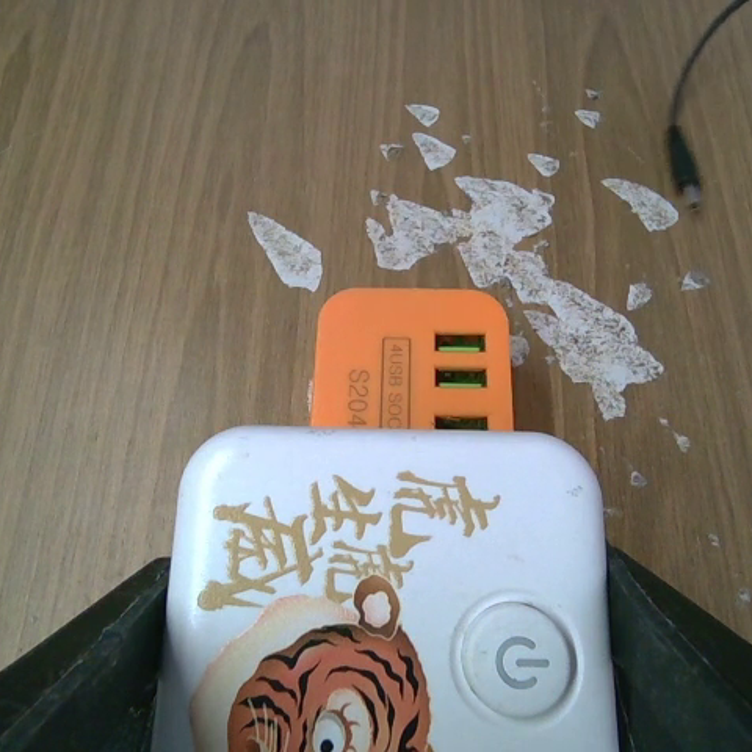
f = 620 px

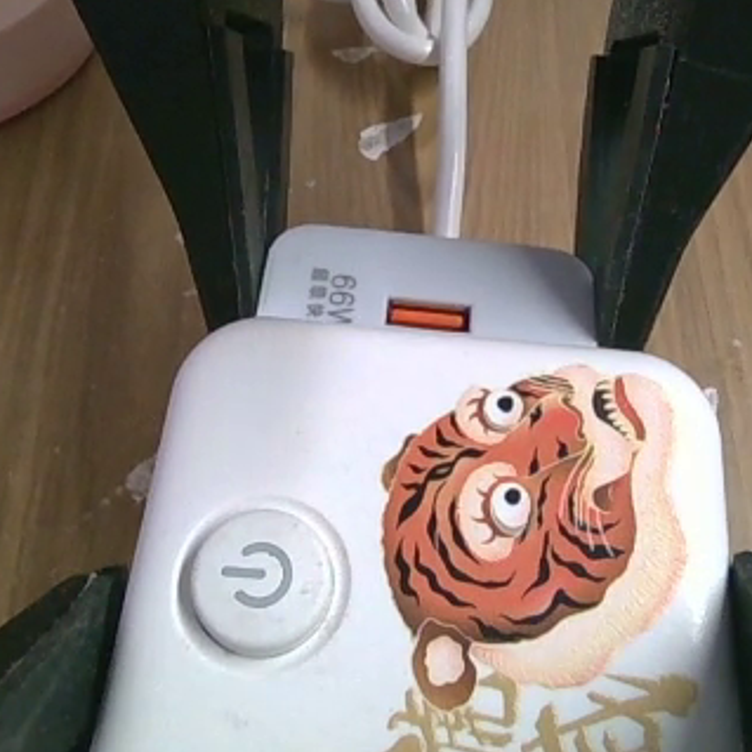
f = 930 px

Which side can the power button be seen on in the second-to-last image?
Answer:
Right.
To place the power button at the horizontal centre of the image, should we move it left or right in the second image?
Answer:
Right.
